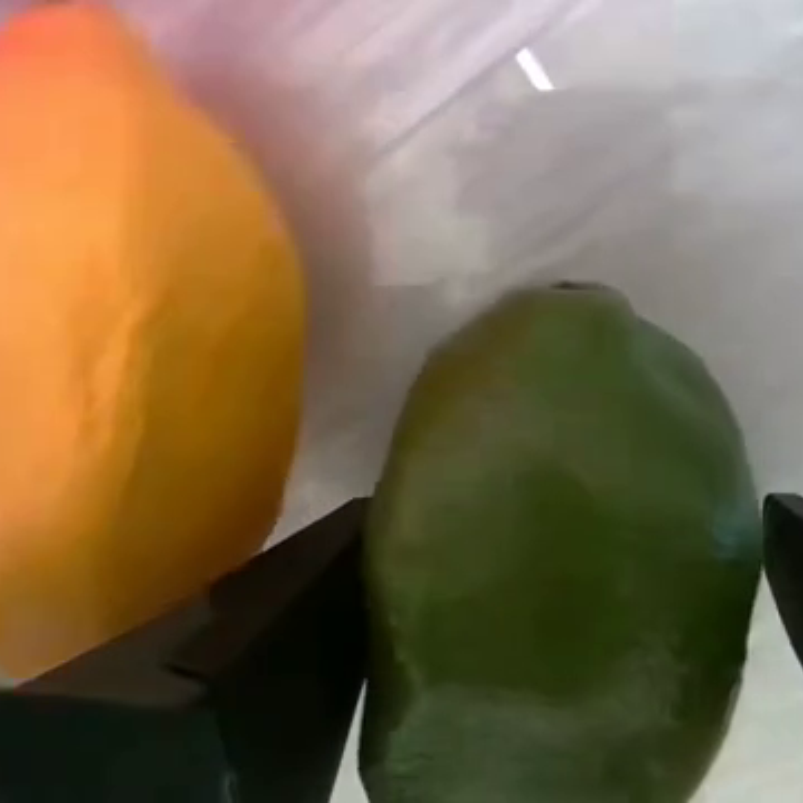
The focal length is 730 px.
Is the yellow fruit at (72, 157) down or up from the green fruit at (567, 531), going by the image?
Up.

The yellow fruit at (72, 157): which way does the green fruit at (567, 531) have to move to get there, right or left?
Left.

